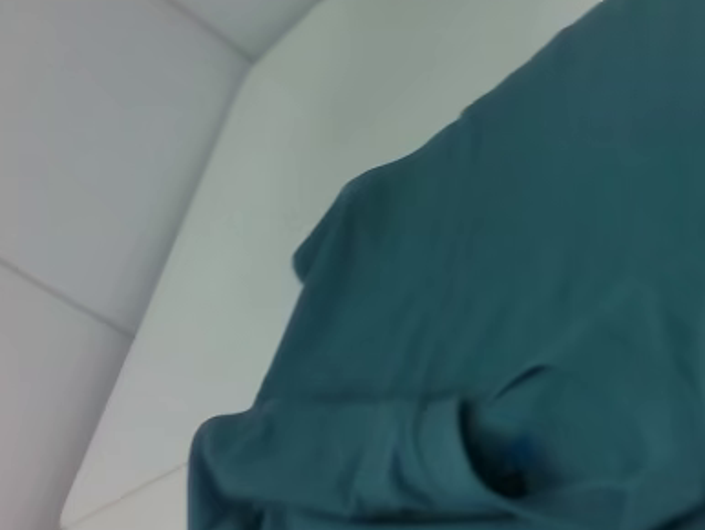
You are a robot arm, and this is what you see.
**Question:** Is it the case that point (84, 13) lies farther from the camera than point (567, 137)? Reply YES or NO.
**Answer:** YES

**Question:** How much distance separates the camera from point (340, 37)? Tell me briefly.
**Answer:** It's 1064 mm away.

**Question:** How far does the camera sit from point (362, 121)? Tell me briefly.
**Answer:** It's about 879 mm away.

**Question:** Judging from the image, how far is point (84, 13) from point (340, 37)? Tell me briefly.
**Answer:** Roughly 313 mm in a straight line.

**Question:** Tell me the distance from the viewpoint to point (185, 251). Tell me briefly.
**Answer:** Close to 1112 mm.

